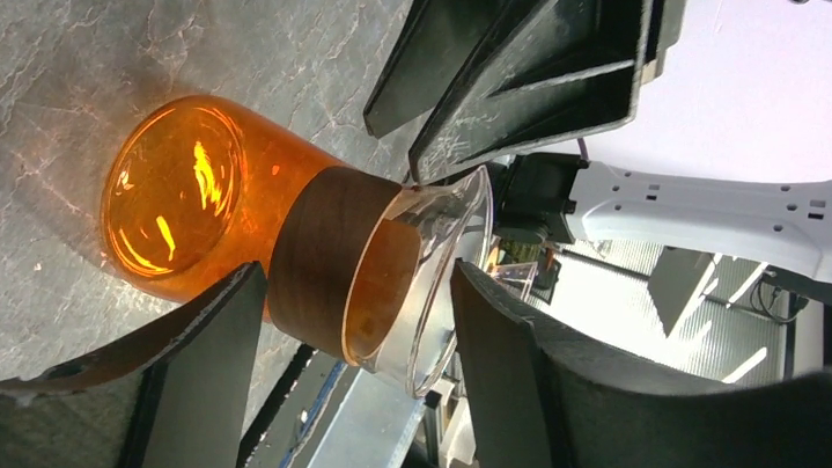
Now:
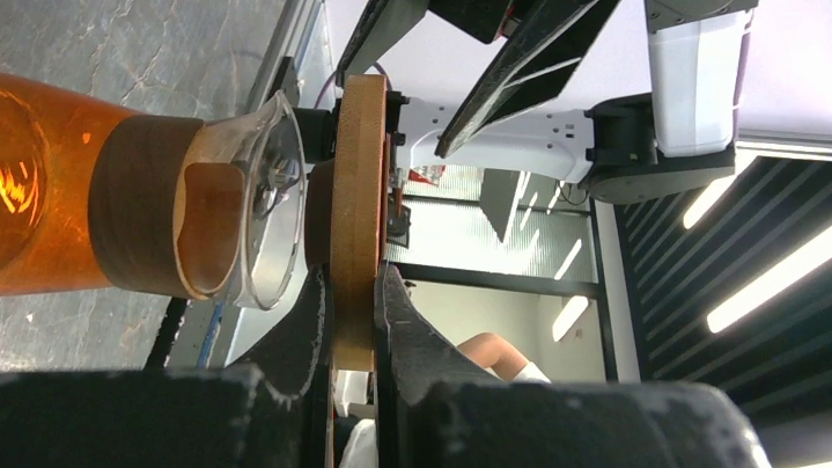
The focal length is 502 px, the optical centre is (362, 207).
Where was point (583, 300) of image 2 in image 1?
hidden
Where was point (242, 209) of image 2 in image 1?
moved
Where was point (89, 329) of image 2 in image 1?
hidden
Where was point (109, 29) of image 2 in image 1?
[317, 71]
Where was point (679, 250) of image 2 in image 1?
out of view
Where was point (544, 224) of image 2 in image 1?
[720, 318]
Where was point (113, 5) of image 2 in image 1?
[327, 48]
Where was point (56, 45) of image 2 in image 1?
[269, 84]
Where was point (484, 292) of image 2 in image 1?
hidden
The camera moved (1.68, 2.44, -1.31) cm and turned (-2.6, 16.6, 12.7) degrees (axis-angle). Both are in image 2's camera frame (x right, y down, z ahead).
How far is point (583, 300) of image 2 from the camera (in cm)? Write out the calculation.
In image 1: hidden, so can't triangulate
Depth: about 427.1 cm
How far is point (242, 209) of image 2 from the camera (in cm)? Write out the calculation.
In image 1: it moved, so can't triangulate
Depth: about 15.3 cm
